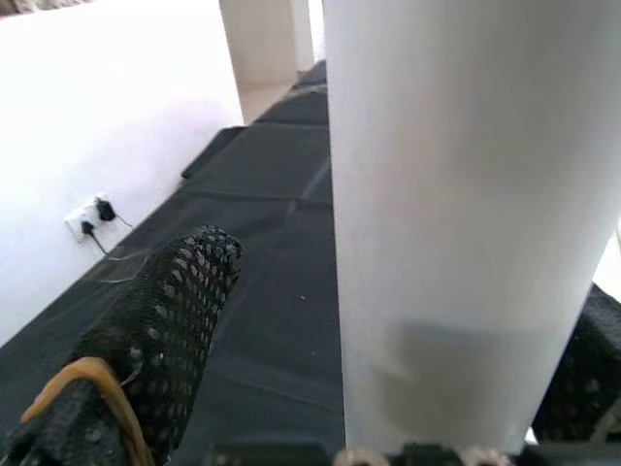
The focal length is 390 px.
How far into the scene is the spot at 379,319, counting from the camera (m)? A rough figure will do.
Maybe 0.06 m.
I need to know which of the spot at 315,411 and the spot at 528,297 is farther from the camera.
The spot at 315,411 is more distant.
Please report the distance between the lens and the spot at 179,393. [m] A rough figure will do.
Approximately 0.06 m.
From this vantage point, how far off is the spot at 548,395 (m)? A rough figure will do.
It's roughly 0.07 m from the lens.
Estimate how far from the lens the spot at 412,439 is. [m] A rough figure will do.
The depth is 0.07 m.
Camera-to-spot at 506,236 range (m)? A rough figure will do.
0.05 m.
